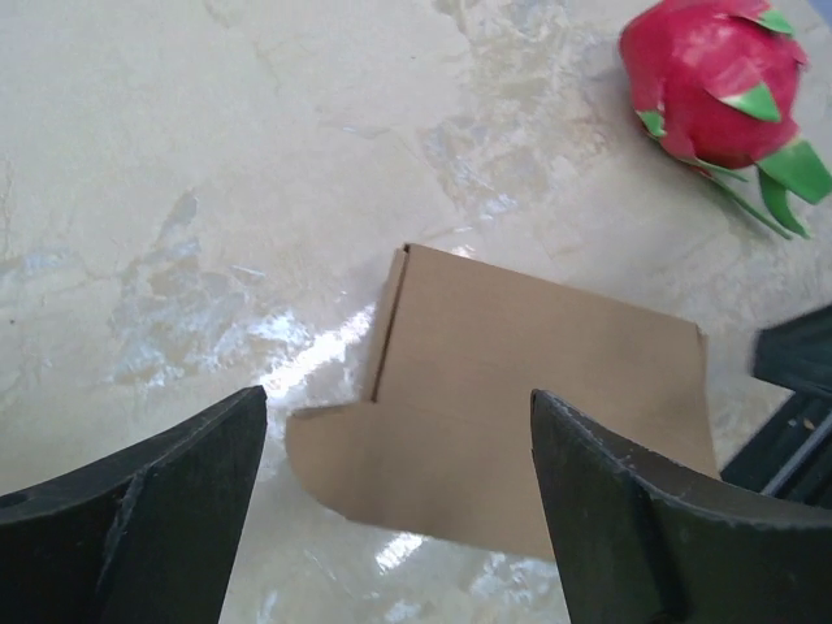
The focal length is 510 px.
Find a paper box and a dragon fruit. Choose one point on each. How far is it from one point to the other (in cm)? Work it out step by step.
Paper box: pixel (429, 458), depth ≈ 22.4 cm
Dragon fruit: pixel (715, 65), depth ≈ 29.7 cm
Difference across the image ≈ 27.2 cm
Depth difference = 29.7 - 22.4 = 7.3 cm
Distance = √(difference across the image² + depth difference²) = √(27.2² + 7.3²) = 28.2 cm
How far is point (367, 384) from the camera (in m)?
0.244
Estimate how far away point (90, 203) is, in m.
0.289
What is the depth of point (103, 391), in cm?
26.9
